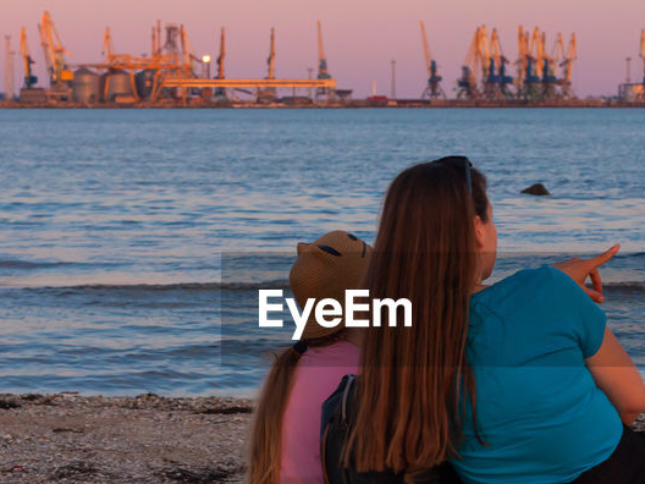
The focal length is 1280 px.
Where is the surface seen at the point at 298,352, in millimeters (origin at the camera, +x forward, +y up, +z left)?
(3381, -291, 61)

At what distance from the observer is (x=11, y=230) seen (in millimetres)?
20533

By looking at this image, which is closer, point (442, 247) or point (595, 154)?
point (442, 247)

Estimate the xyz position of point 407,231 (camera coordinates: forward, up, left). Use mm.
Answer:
(2905, 23, -193)

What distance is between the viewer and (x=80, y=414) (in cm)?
681

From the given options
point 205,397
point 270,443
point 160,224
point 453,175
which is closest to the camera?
point 453,175

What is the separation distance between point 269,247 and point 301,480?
15343 mm

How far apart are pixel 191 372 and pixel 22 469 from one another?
3.81 metres

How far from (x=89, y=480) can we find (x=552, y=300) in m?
2.61

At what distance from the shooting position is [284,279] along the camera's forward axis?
14.9 m

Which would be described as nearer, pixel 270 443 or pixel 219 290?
pixel 270 443

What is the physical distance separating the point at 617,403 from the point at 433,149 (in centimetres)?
5648

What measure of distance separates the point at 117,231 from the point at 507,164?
83.7 feet

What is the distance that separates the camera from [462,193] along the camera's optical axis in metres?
2.85

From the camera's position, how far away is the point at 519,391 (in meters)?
3.03

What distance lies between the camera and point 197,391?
328 inches

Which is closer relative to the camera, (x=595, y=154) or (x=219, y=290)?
(x=219, y=290)

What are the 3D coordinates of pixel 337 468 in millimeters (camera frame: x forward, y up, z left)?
(3308, -587, -39)

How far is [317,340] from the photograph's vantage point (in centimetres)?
337

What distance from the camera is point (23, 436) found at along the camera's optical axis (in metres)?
5.98

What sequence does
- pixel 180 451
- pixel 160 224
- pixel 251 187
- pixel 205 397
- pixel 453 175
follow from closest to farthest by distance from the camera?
pixel 453 175, pixel 180 451, pixel 205 397, pixel 160 224, pixel 251 187

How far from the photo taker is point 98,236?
63.8 feet

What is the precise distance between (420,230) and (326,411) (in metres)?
0.65
